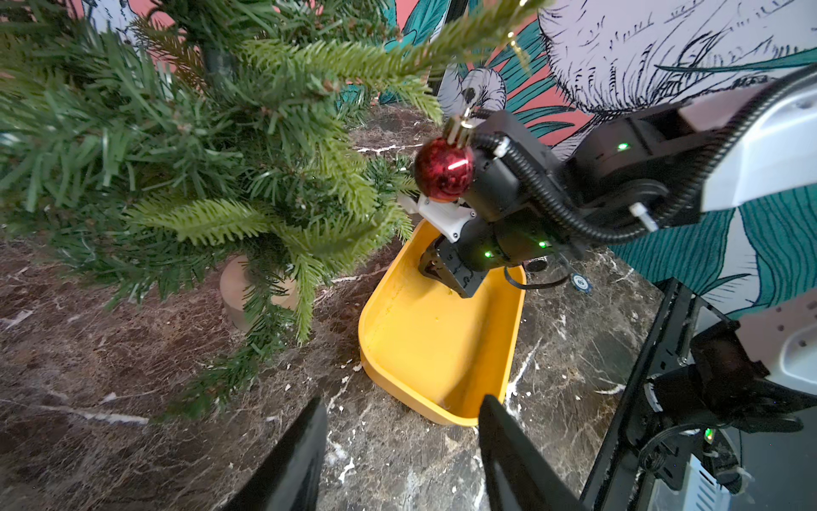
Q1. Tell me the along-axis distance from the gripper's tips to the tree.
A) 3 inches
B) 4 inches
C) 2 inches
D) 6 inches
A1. A)

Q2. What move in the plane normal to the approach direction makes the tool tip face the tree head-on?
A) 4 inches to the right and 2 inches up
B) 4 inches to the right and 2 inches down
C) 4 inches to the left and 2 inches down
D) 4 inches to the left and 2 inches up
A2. D)

